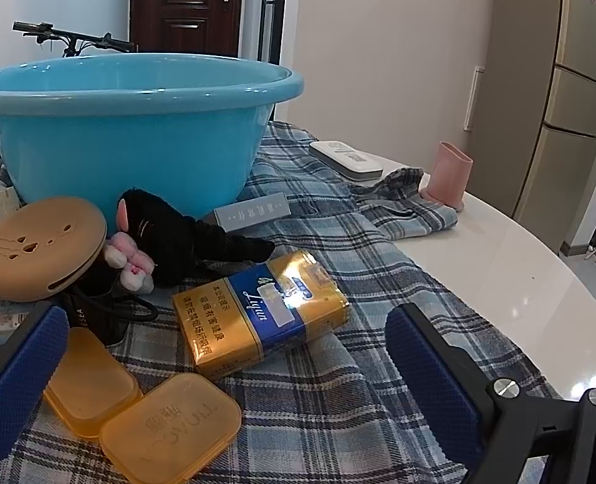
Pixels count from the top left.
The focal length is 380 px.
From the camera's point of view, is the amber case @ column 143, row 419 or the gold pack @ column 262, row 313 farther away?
The gold pack is the more distant one.
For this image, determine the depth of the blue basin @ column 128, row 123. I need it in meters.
The camera is 0.191 meters from the blue basin @ column 128, row 123.
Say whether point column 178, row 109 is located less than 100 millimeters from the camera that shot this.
No.
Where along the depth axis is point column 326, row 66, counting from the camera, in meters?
1.475 meters from the camera.
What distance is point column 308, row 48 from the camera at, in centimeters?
About 141.7 centimeters from the camera.
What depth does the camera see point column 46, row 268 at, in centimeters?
Roughly 15.7 centimeters from the viewpoint.
